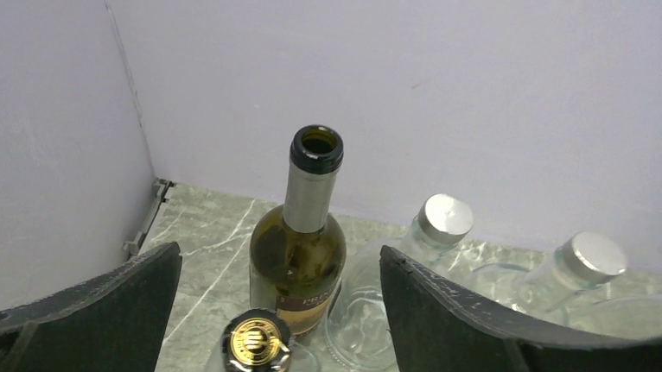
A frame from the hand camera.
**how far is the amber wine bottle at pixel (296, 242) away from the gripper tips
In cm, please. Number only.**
10

